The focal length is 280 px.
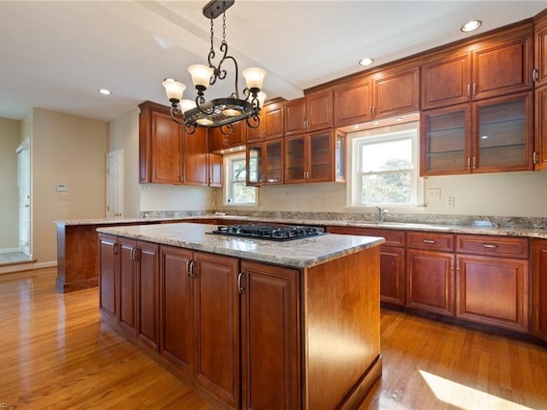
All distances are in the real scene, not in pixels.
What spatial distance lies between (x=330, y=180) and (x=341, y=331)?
2487 mm

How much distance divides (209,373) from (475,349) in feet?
6.59

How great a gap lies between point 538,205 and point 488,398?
1.92 metres

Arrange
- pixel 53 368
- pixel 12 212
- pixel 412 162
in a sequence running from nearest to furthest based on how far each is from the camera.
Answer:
pixel 53 368
pixel 412 162
pixel 12 212

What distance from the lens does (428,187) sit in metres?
3.18

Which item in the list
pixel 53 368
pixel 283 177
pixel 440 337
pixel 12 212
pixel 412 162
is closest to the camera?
pixel 53 368

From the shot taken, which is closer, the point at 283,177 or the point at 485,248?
the point at 485,248

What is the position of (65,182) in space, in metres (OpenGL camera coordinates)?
(-3.78, 0.40, -5.22)

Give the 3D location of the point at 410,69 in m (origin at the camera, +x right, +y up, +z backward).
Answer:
(1.48, 1.46, -2.99)

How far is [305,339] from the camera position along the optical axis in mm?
1199

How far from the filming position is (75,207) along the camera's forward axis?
535cm

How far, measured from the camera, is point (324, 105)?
3706 millimetres

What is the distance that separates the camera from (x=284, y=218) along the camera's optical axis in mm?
4559

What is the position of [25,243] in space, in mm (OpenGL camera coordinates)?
(-4542, -709, -5294)

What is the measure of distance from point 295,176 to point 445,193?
6.25 feet

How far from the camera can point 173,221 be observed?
469 cm

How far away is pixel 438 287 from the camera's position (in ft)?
8.51

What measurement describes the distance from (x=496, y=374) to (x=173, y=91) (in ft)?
10.2

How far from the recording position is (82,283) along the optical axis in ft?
12.6

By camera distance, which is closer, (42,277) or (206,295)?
(206,295)

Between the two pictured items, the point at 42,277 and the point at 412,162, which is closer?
the point at 412,162

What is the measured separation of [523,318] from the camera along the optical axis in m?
2.22

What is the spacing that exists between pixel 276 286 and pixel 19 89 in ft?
16.4
